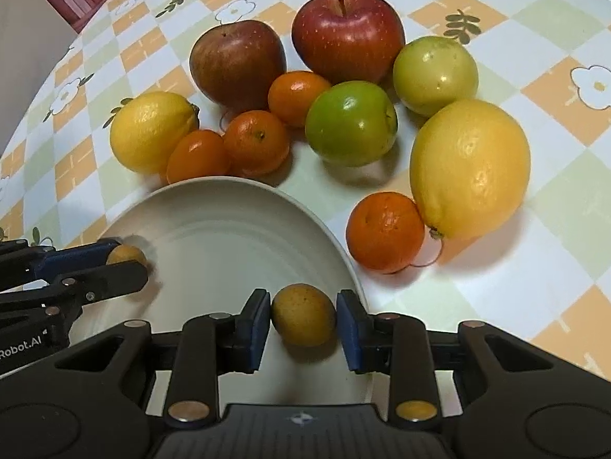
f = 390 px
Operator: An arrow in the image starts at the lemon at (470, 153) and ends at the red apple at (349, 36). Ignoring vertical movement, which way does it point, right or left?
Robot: left
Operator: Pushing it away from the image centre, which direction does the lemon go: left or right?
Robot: right
